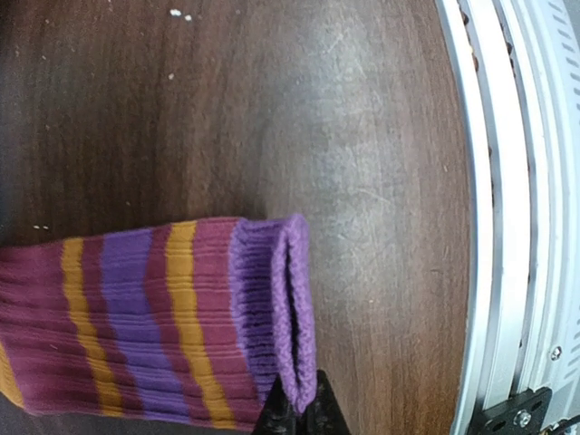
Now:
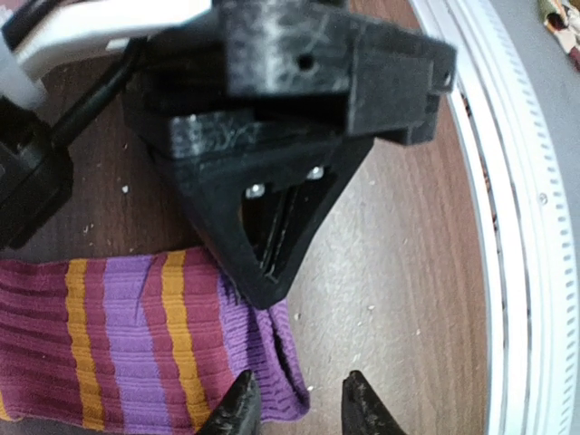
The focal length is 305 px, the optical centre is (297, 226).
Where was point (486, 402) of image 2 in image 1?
[459, 118]
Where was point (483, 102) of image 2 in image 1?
out of view
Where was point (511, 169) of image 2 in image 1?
out of view
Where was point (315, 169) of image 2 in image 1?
out of view
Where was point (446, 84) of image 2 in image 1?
moved
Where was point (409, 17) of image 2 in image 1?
out of view
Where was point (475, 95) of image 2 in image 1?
out of view
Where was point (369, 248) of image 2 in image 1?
out of view
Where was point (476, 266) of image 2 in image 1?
out of view
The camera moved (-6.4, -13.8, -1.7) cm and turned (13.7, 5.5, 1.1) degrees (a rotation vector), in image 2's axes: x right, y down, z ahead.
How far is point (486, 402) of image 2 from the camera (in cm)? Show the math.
Same point in image 1: (459, 118)
Lens distortion: too large to triangulate
Depth ≈ 15.5 cm
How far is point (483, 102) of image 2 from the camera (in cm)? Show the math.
Same point in image 1: out of view, so can't triangulate
Depth ≈ 19.6 cm
